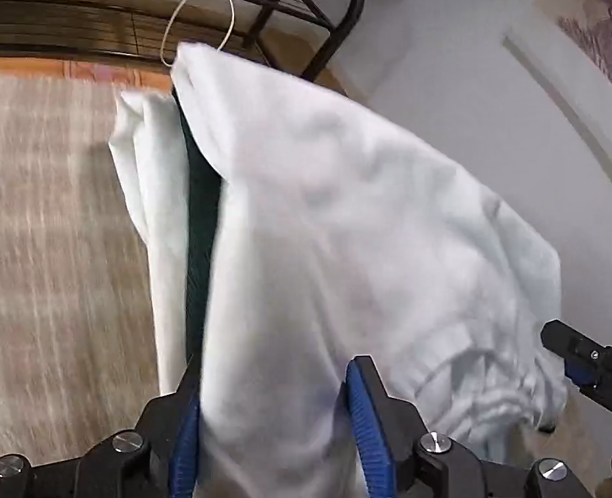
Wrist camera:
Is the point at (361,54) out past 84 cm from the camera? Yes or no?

Yes.

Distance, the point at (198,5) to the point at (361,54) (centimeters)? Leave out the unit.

54.4

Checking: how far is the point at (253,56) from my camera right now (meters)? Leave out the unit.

1.035

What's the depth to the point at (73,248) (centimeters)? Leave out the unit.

14.6

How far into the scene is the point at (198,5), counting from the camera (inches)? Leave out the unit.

39.7

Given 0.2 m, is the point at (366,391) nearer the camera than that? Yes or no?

Yes.

